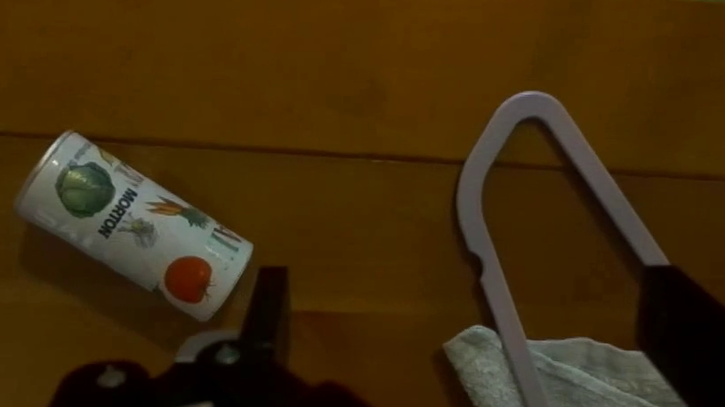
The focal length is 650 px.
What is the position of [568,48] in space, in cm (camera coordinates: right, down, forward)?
(9.2, -6.9, 29.5)

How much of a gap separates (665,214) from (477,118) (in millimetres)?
108

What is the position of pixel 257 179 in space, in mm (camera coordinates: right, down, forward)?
(-49, -11, 300)

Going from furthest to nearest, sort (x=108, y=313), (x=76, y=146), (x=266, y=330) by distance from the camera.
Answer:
(x=108, y=313) > (x=76, y=146) > (x=266, y=330)

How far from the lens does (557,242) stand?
322 millimetres

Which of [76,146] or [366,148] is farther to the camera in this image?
[366,148]

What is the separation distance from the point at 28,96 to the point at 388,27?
0.159 m

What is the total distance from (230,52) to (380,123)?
73 mm

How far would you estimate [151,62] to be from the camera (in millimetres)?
279

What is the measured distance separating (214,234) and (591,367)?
0.662 ft

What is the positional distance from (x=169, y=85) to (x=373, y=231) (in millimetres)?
115

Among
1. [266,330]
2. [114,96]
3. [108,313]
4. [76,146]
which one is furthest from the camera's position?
[108,313]

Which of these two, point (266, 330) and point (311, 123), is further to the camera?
point (311, 123)

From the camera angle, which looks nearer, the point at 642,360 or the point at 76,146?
the point at 76,146

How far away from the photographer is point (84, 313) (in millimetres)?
313

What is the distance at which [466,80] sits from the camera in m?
0.295

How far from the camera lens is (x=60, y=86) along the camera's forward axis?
279mm

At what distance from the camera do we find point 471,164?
30.2 centimetres

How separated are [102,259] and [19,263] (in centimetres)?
7.4

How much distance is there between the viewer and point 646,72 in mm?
302

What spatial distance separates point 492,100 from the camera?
0.298 meters

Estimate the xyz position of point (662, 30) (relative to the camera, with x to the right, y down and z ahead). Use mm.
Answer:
(134, -78, 297)

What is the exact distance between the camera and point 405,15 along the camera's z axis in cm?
28.4
